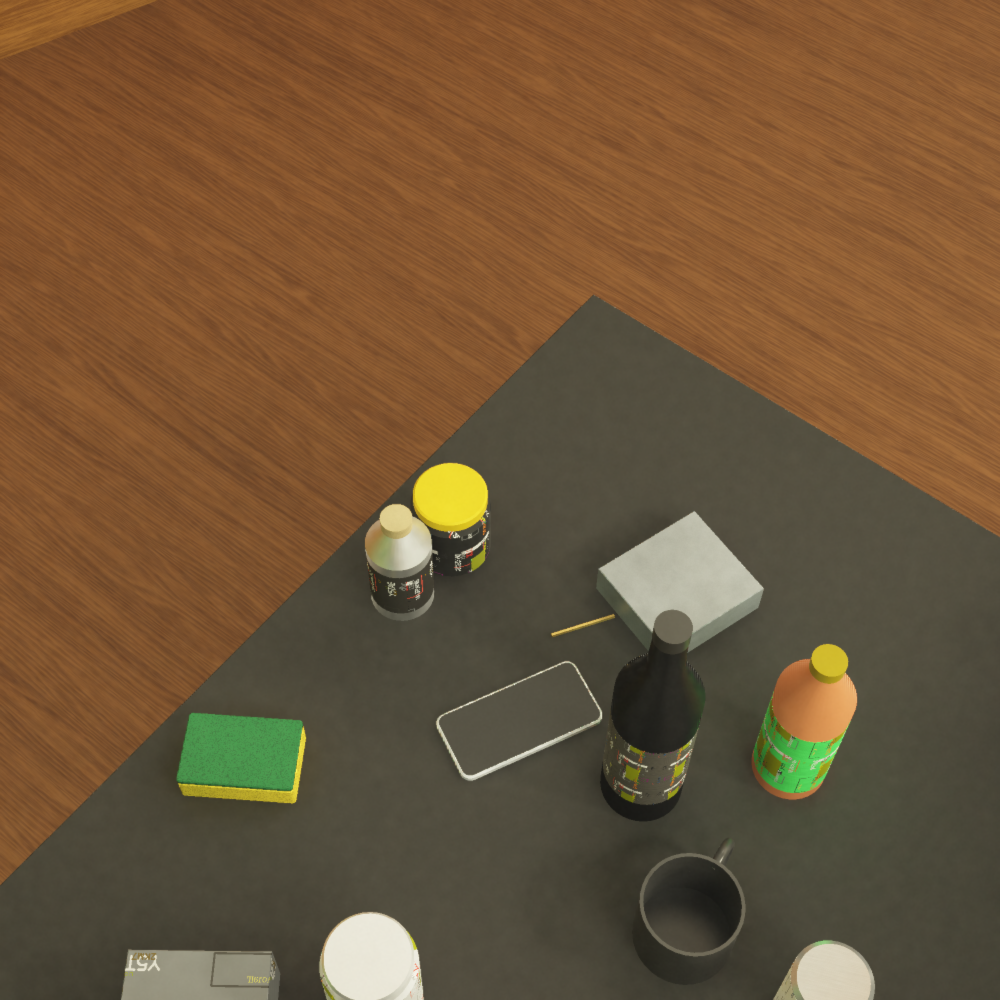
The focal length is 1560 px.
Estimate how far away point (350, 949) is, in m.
1.234
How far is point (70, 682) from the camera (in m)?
2.459
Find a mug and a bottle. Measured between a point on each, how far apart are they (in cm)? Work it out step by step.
Mug: at (689, 916), depth ~ 137.7 cm
Bottle: at (653, 724), depth ~ 126.9 cm
Difference in the image plane ~ 19.0 cm
Depth difference = 137.7 - 126.9 = 10.8 cm
Total distance = sqrt(difference in the image plane**2 + depth difference**2) = sqrt(19.0**2 + 10.8**2) = 21.9 cm
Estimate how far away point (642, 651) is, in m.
1.526
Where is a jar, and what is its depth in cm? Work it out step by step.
Position in the image: (454, 517)
Opposite edges: (436, 465), (474, 568)
Apparent span = sqrt((474 - 436)**2 + (568 - 465)**2) = 110 px
Real span ~ 11.3 cm
Depth = focal length * real span / apparent span = 1560 * 11.3 / 110 = 160.3 cm
